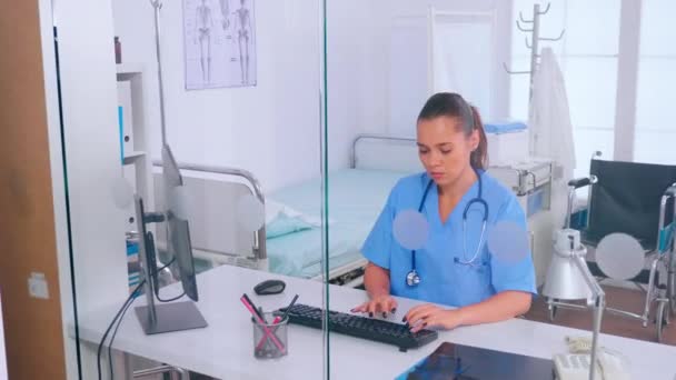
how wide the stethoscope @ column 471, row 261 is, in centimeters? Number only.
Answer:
19.4
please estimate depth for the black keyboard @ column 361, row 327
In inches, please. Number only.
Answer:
116.9
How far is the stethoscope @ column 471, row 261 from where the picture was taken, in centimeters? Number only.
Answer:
292.8
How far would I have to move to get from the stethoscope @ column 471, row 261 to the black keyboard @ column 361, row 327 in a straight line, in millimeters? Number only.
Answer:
313
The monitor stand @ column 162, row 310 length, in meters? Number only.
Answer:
0.365
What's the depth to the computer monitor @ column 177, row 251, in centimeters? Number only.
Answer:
303.3
